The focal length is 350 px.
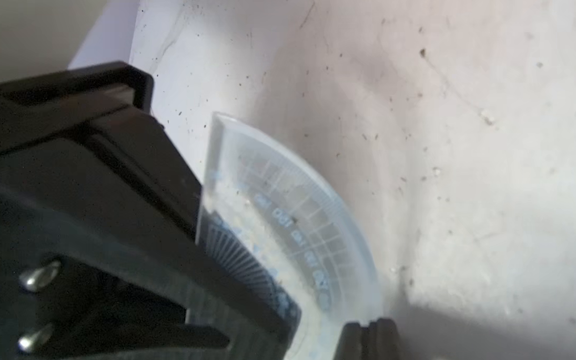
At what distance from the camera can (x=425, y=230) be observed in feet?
0.29

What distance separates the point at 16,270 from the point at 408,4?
0.383 feet

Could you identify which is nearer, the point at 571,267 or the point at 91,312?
the point at 571,267

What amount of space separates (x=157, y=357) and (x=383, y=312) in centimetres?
6.4

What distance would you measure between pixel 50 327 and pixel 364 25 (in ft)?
0.40

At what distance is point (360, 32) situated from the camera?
11.2 centimetres

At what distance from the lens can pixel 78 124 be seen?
0.11m

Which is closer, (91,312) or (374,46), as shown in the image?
(374,46)

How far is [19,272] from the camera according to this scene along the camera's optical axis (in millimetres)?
102

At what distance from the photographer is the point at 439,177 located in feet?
0.28

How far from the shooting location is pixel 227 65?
21.8 centimetres

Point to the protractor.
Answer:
[303, 214]

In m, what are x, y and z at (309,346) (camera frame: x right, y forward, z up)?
(0.008, 0.114, -0.046)

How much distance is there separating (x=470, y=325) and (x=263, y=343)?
0.06 m

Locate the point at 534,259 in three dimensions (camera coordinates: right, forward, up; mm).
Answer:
(50, 65, -15)

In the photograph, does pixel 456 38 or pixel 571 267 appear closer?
pixel 571 267

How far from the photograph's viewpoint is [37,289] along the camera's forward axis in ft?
0.35

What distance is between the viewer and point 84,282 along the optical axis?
12.1 cm
